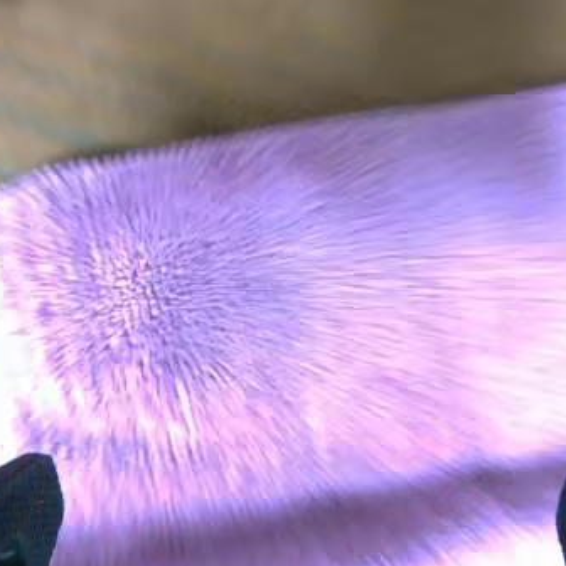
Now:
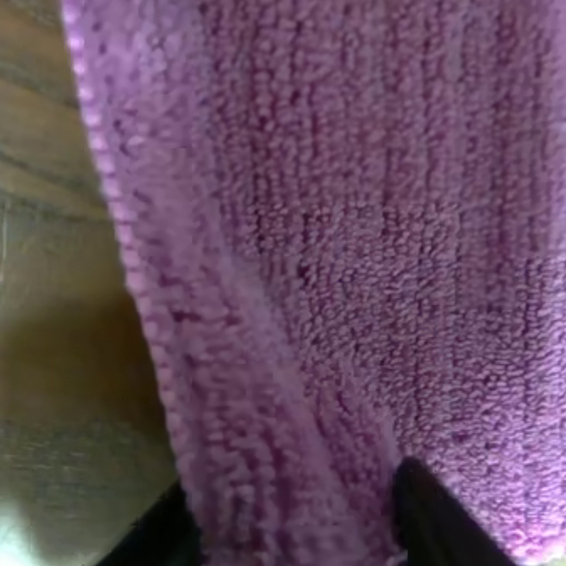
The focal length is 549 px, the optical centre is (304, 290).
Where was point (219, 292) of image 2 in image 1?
out of view
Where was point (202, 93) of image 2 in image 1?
out of view
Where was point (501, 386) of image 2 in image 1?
out of view
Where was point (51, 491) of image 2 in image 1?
out of view
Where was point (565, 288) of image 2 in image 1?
out of view
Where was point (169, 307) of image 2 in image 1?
out of view
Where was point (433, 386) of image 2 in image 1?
out of view
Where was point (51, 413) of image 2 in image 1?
out of view
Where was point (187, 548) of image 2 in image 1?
on the gripper
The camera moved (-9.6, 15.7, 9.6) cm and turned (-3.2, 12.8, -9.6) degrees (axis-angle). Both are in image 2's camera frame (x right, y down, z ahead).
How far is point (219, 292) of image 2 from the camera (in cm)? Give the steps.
In image 1: out of view, so can't triangulate
Depth by eye ~ 8.0 cm
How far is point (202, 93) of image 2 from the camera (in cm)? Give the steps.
In image 1: out of view, so can't triangulate
Depth by eye ~ 7.4 cm
